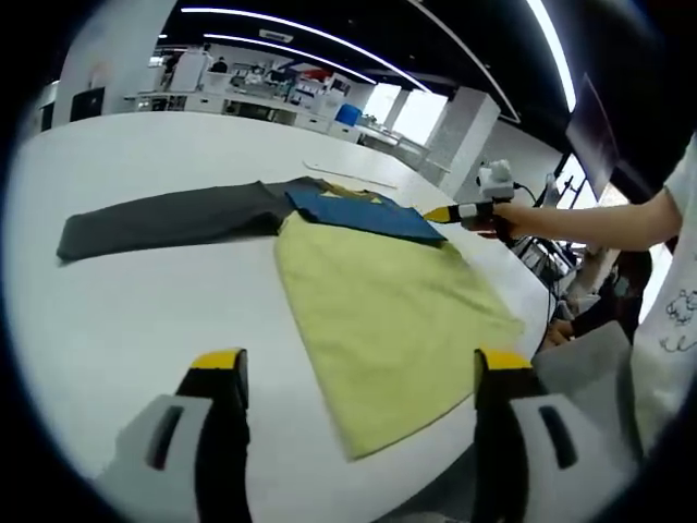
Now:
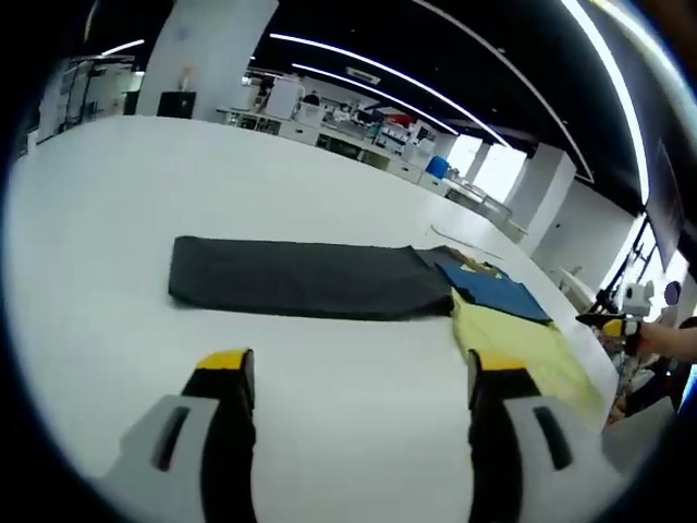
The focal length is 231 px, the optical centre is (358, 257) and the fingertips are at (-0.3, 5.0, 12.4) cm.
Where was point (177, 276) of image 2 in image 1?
[65, 243]
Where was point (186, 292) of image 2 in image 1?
[69, 253]
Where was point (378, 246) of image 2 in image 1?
[225, 186]
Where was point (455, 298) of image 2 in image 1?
[291, 217]
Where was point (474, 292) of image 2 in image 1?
[319, 212]
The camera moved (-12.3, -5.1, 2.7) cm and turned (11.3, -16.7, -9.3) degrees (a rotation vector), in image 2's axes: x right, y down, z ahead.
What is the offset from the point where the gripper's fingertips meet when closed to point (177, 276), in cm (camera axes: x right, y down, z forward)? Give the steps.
Same point in image 1: (65, 243)
Lens distortion: too large to triangulate
Depth by eye ≈ 14.0 cm
Right of the camera ≈ -14.3 cm
Down from the camera ≈ 1.5 cm
Offset = (right, down, depth) - fingertips = (-14.3, 1.5, 14.0) - (-0.3, 5.0, 12.4) = (-14.0, -3.5, 1.6) cm
Between the fingers? no
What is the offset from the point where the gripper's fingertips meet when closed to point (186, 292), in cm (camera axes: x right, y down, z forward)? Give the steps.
Same point in image 1: (69, 253)
Lens distortion: too large to triangulate
Depth by eye ≈ 13.7 cm
Right of the camera ≈ -12.9 cm
Down from the camera ≈ 2.7 cm
Offset = (right, down, depth) - fingertips = (-12.9, 2.7, 13.7) - (-0.3, 5.0, 12.4) = (-12.6, -2.3, 1.3) cm
Between the fingers? no
